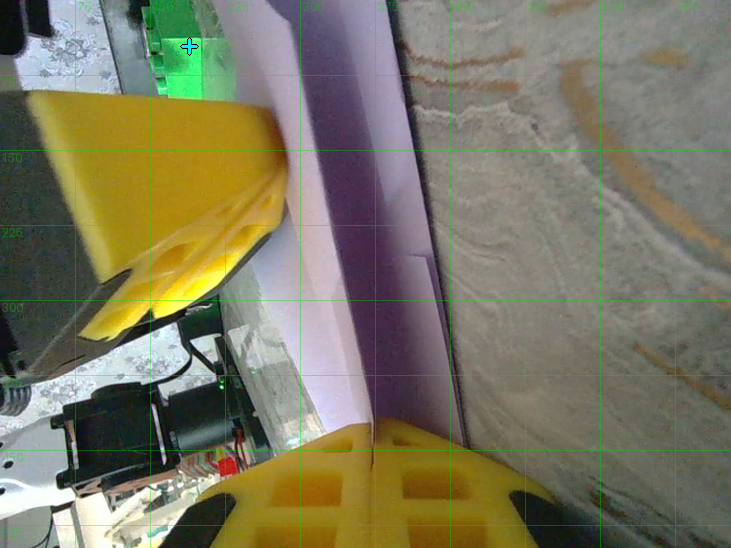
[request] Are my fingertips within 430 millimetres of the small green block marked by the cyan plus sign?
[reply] Yes
